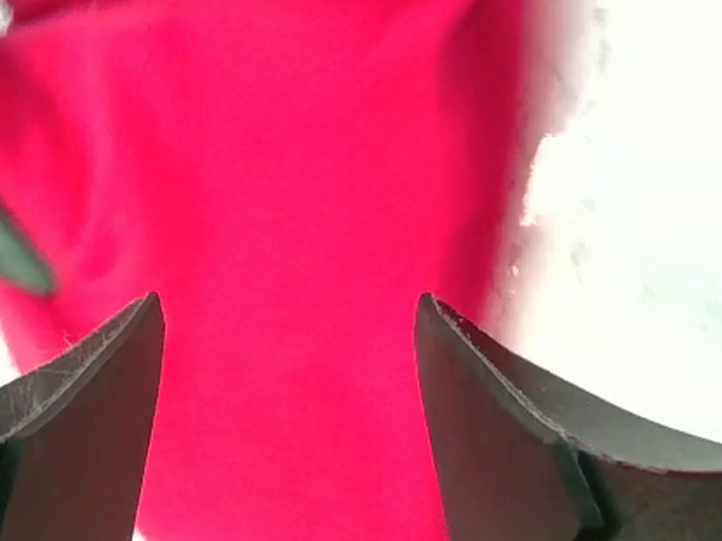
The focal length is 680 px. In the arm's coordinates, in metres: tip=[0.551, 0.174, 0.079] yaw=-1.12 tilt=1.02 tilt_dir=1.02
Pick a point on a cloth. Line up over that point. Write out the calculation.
Cloth: at (261, 138)
Where the gripper would land: (419, 287)
Offset right in the image ≈ -0.055 m
Offset up in the image ≈ 0.043 m
Image right, in the arm's axes = (cos(yaw), sin(yaw)) = (cos(-1.12), sin(-1.12)) = (0.436, -0.900)
Image up, in the arm's axes = (-sin(yaw), cos(yaw)) = (0.900, 0.436)
Move = offset right × image right + offset up × image up = -0.055 × (0.436, -0.900) + 0.043 × (0.900, 0.436) = (0.015, 0.068) m
New position = tip + move = (0.551, 0.174) + (0.015, 0.068) = (0.566, 0.242) m
Distance to move = √(0.015² + 0.068²) = 0.070 m
Lined up before the move (within 0.02 m)? 0.070 ≥ 0.02, so no
